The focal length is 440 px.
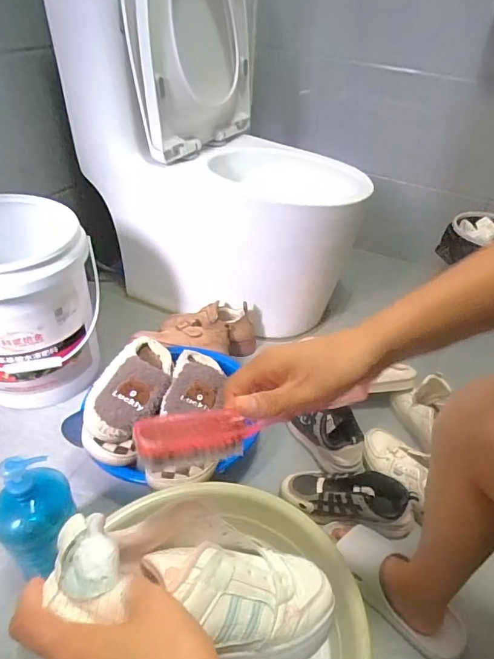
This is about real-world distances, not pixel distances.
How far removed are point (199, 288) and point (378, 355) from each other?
92.8 cm

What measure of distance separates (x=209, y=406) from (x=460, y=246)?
2.684 ft

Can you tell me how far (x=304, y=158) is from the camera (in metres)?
1.172

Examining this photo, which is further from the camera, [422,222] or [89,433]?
[422,222]

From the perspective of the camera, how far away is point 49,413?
0.949m

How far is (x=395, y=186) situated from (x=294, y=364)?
114.4 cm

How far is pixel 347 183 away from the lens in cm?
115.6

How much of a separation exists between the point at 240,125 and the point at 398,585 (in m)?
1.127

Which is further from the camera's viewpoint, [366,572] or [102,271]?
[102,271]

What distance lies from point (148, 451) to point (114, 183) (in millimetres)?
932

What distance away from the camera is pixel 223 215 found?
1107 millimetres

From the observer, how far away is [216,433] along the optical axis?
0.316 meters

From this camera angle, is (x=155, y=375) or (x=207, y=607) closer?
(x=207, y=607)

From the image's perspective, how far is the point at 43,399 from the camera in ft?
3.239

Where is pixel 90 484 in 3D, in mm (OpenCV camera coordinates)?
(-288, 293, 829)

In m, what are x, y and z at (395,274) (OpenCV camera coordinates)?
(0.484, -0.170, 1.406)

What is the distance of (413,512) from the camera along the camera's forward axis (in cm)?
75.4

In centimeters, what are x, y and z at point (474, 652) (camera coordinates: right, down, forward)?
(34.5, 49.0, 60.2)

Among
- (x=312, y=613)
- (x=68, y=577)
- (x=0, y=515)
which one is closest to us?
(x=68, y=577)

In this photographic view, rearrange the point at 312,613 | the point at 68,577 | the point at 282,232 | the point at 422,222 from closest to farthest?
the point at 68,577
the point at 312,613
the point at 282,232
the point at 422,222

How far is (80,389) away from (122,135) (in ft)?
1.864

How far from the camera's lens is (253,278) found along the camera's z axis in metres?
1.061

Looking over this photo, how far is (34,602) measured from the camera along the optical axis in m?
0.261
